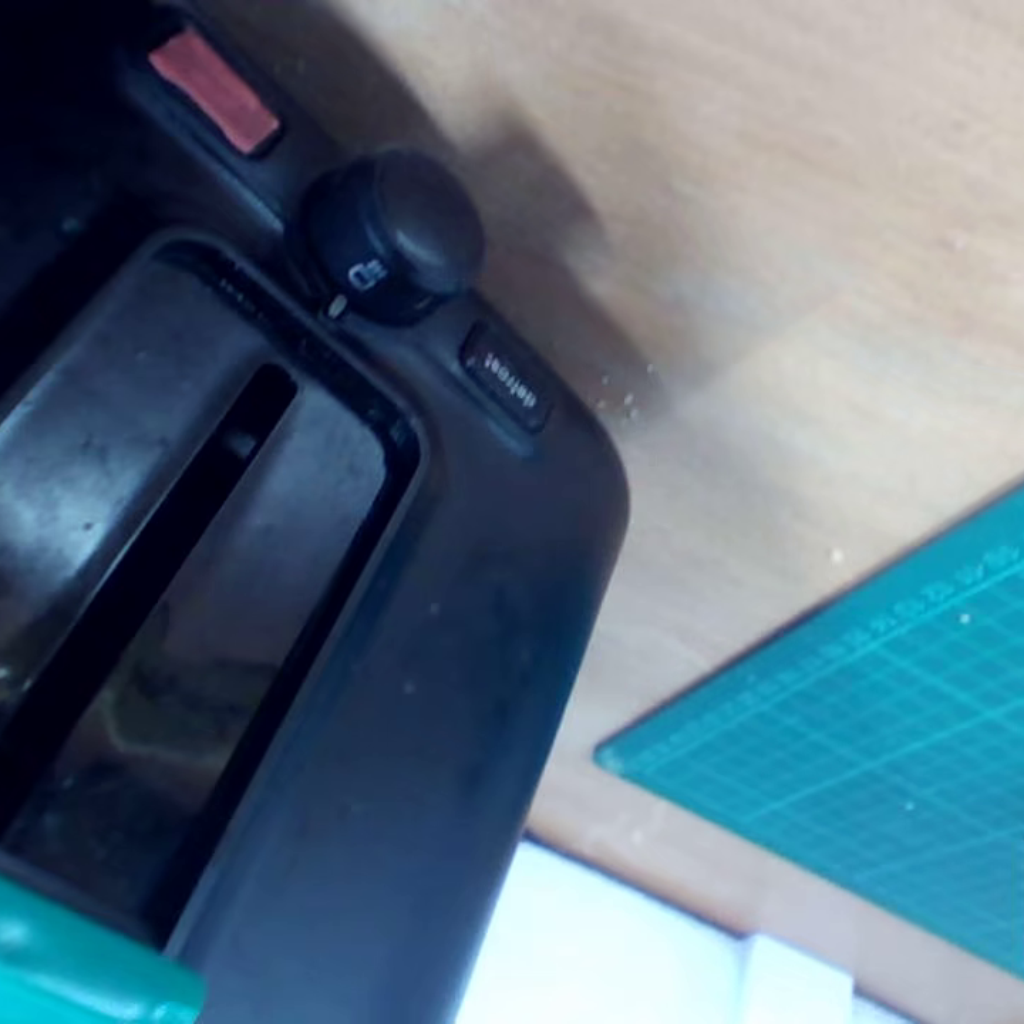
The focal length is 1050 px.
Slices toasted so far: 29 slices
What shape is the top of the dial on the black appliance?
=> Round
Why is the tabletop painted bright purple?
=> It isn't purple; it's light brown.
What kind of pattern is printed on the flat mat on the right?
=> It has a grid of thin, lighter lines.
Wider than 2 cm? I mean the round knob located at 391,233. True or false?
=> True.
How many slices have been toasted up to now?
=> 29 slices
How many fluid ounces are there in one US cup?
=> 8 fluid ounces
